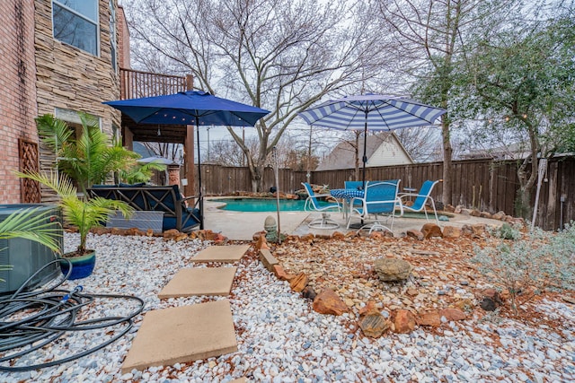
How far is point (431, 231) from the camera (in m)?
3.55
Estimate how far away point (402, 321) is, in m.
1.56
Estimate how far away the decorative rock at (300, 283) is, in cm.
208.6
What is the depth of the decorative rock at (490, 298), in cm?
177.5
